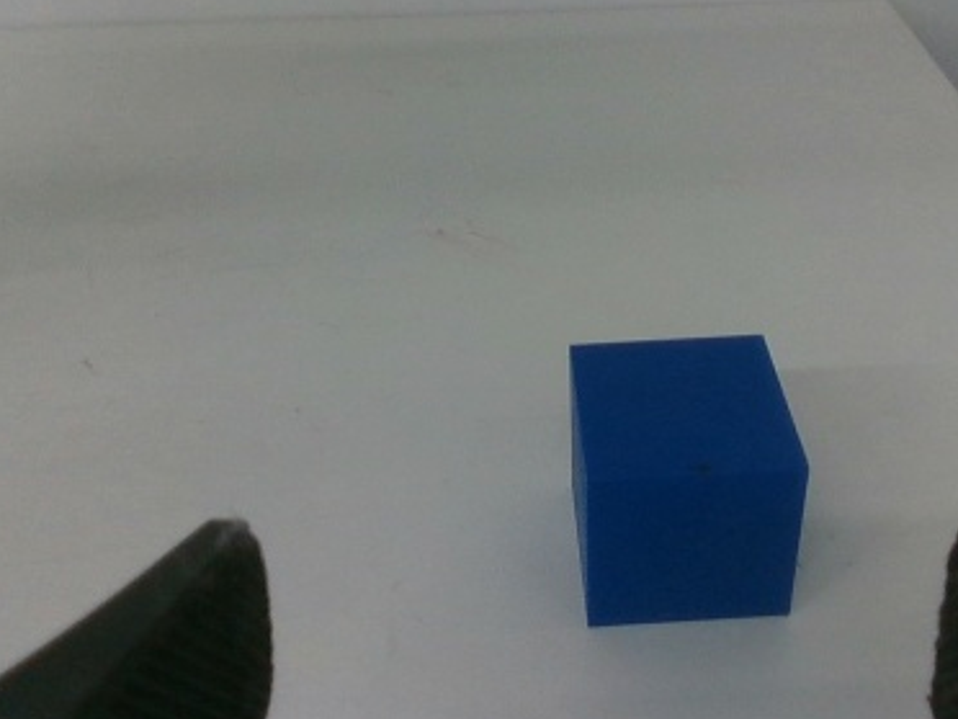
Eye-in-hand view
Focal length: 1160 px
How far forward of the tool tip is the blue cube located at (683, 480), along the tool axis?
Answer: 12.9 centimetres from the fingertips.
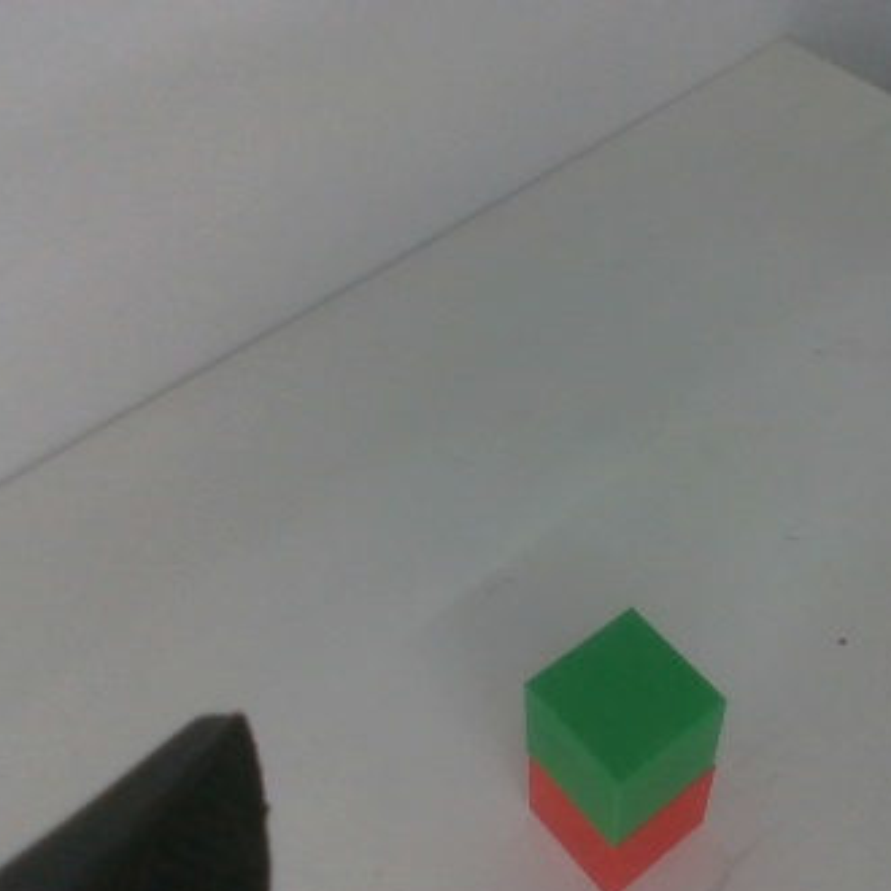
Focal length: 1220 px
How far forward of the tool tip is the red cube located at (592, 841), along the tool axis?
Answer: 28.6 centimetres from the fingertips.
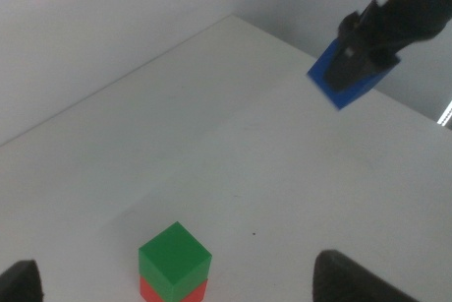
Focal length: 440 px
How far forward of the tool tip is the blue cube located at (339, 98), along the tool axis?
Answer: 28.6 centimetres from the fingertips.
